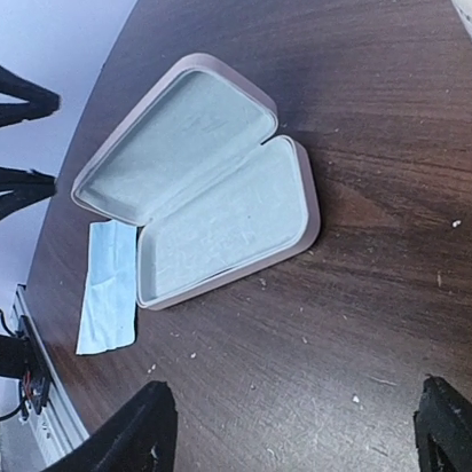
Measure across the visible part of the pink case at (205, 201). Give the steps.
Physical size ≈ 11.4 cm
Edges: (142, 100), (250, 273)
Size in pixels = √((250 − 142)² + (273 − 100)²) = 204 px
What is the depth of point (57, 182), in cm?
59.7
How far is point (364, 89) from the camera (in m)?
0.213
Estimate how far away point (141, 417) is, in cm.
7.2
